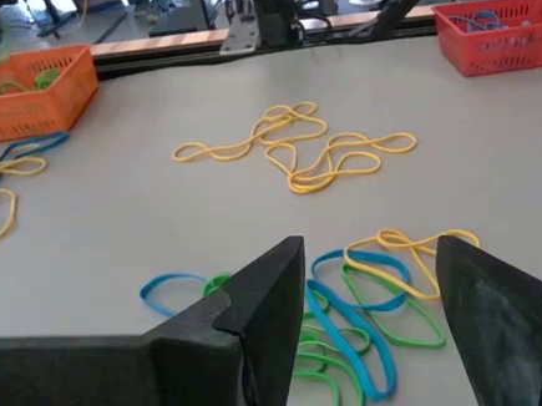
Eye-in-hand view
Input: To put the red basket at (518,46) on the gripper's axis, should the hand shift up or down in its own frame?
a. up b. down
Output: a
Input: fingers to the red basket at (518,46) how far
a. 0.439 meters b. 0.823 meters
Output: a
